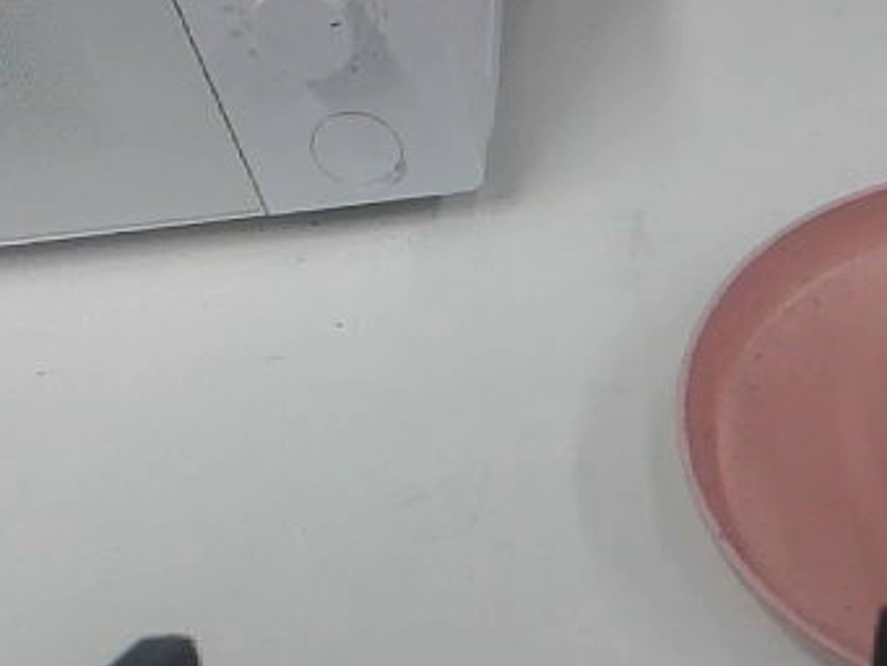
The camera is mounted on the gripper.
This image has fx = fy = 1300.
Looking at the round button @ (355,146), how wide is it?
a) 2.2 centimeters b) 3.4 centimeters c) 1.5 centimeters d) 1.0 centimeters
b
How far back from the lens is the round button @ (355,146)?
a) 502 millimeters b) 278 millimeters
a
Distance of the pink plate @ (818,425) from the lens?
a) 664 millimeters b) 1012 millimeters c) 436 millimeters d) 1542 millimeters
c
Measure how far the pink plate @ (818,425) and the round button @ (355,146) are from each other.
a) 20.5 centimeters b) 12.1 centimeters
a
